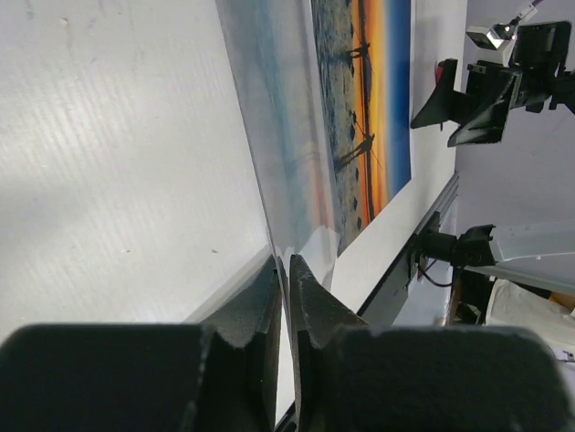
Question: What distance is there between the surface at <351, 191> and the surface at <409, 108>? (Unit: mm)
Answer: 216

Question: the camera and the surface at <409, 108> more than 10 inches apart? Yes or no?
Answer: Yes.

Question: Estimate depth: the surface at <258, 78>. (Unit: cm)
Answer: 30.3

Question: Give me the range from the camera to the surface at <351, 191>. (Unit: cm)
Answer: 47.7

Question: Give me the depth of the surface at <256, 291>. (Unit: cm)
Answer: 10.2

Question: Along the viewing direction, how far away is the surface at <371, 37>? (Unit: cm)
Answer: 44.4

